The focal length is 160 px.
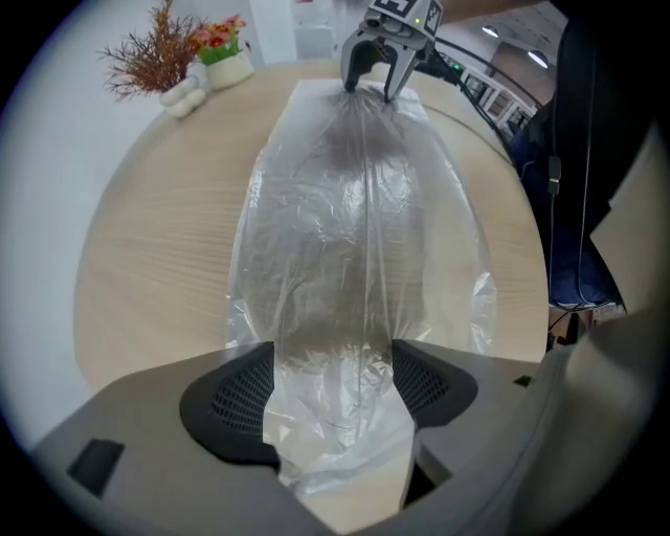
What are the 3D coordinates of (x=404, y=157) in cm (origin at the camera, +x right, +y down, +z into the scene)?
(7.2, -10.8, 13.3)

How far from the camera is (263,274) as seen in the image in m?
0.116

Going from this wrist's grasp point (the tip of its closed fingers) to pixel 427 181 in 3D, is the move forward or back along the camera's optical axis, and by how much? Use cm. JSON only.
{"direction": "forward", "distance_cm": 2.5}

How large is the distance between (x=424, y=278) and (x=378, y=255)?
4.1 centimetres

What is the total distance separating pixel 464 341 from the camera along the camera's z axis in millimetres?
104

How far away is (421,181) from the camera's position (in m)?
0.133

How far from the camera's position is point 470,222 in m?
0.127

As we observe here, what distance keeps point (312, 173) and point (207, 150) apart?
0.184 metres

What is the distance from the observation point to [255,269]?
117 mm

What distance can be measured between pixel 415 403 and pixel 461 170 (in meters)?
0.235

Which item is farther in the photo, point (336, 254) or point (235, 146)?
point (235, 146)

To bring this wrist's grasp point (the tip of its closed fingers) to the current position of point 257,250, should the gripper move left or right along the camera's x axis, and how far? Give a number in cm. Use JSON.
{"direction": "left", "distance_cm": 6.9}

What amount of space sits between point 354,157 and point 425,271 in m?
0.111

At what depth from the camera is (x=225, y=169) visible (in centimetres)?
14.4

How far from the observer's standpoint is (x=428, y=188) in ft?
0.437

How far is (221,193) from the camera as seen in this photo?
13.6 cm

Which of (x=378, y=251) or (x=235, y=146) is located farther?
(x=235, y=146)

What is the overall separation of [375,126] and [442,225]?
148 millimetres

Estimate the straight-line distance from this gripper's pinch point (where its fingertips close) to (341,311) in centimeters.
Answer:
2.0

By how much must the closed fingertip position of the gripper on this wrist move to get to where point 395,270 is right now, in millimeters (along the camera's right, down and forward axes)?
(39, -49, 6)

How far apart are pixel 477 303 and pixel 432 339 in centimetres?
5.3

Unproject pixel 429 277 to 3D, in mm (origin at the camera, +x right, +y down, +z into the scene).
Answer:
(77, 10, 114)

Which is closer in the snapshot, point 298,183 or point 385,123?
point 298,183

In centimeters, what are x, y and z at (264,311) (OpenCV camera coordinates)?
(-5.1, 3.5, 11.0)

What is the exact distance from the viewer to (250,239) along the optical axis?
123 millimetres
